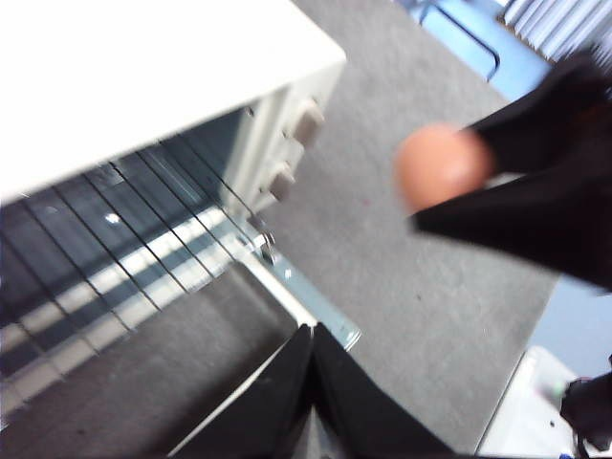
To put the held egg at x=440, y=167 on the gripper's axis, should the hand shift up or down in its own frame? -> up
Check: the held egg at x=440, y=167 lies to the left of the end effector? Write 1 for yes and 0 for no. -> 0
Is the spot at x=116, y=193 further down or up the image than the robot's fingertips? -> up
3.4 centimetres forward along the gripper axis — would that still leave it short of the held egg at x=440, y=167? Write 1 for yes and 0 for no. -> 1
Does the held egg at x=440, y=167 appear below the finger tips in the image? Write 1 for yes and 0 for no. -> 0
